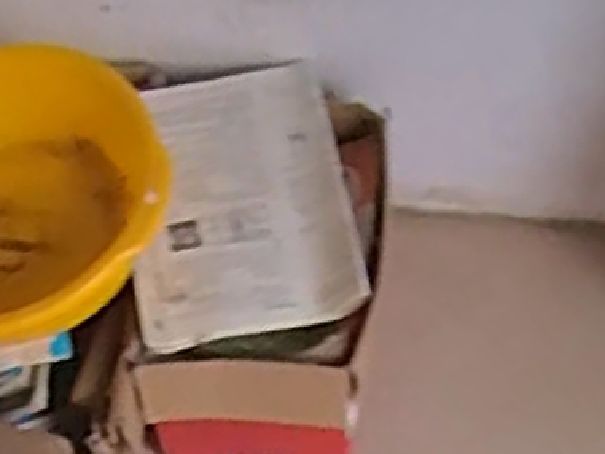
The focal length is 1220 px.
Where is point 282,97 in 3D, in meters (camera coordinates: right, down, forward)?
(-0.021, -0.131, 1.254)

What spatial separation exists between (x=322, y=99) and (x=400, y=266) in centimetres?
24.8

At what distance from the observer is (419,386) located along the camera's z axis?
133.2cm

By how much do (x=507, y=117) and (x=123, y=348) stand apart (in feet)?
1.665

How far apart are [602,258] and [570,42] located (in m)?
0.292

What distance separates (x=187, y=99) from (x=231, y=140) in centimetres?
8.2

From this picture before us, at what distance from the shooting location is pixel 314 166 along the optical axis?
48.09 inches

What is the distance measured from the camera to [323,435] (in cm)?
121.5

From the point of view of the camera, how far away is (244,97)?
1.265m

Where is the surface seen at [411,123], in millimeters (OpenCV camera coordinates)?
(121, -115, 1377)

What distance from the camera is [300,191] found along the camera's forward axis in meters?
1.206

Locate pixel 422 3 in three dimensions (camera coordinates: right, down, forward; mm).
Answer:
(120, -223, 1242)

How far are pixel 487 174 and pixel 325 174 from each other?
0.915 ft

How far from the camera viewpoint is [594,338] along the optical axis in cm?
139.1

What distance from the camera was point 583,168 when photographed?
139.6 centimetres

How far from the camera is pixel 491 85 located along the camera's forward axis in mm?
1324

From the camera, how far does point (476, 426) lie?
4.361 ft

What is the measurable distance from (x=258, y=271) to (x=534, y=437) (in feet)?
1.285
